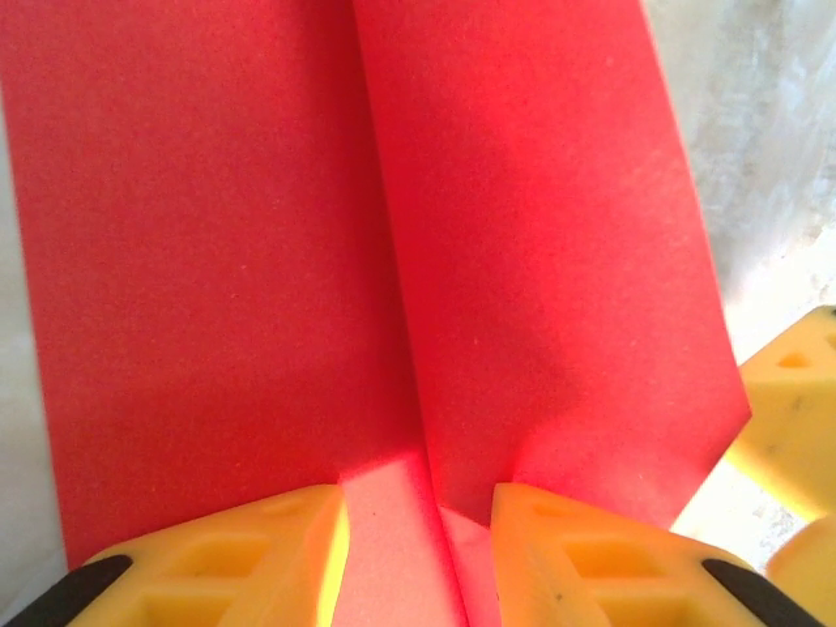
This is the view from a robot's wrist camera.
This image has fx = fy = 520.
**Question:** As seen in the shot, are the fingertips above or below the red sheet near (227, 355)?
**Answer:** below

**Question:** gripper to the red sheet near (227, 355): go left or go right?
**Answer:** left

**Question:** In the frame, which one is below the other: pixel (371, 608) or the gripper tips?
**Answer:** pixel (371, 608)

